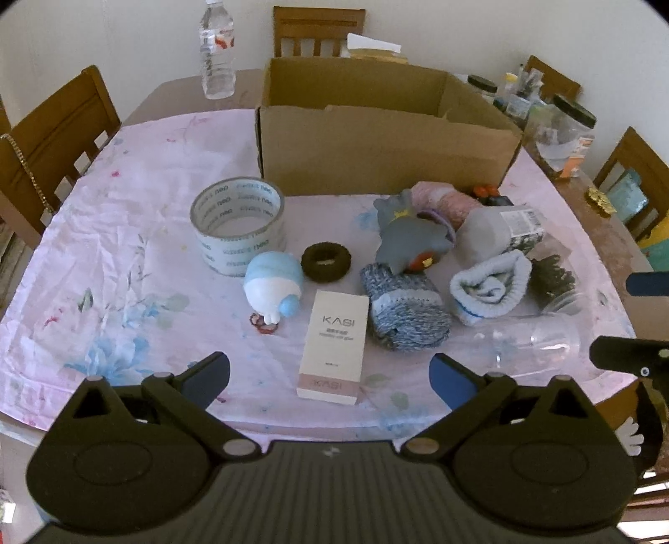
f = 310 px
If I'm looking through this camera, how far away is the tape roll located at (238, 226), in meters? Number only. 0.298
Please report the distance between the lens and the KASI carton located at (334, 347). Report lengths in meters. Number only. 0.204
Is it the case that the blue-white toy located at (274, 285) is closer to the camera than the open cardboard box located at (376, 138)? Yes
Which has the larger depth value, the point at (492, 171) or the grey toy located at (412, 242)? point at (492, 171)
